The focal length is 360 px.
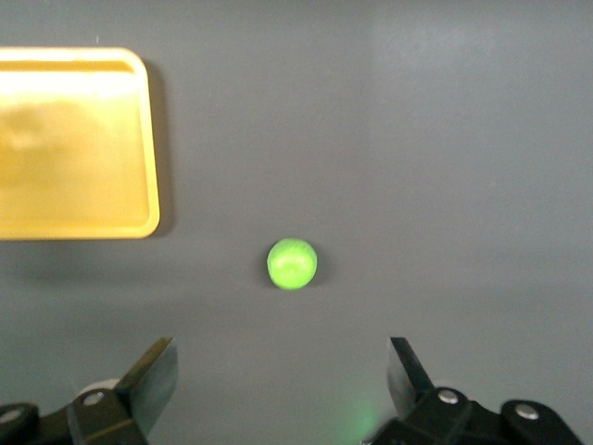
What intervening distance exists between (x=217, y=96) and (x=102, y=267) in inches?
12.98

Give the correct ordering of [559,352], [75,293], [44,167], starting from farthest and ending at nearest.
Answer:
[559,352], [75,293], [44,167]

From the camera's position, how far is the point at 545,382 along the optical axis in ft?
2.113

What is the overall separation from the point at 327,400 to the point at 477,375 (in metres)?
0.273

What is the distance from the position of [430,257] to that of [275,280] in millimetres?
259

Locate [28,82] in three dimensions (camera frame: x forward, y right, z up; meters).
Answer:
(0.515, -0.393, 0.204)

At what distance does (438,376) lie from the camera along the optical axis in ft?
2.089

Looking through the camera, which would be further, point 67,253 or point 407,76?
point 67,253

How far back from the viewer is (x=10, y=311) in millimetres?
591

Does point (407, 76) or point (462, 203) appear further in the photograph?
point (462, 203)

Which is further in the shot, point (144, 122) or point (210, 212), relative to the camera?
point (210, 212)

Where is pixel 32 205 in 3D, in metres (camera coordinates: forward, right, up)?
(0.553, -0.414, 0.029)

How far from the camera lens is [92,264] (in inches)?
22.73

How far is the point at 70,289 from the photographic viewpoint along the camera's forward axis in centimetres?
58.5

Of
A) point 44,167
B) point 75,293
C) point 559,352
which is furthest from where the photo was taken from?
point 559,352

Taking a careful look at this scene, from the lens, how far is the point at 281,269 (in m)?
0.516

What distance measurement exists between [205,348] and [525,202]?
58.2 centimetres

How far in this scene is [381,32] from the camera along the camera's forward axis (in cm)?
51.3

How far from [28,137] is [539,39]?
2.528ft

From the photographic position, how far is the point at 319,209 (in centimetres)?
56.7

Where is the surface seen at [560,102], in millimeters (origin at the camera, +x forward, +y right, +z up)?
(539, 397, 184)

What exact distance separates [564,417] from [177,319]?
0.728 metres

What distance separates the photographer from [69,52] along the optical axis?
19.09 inches
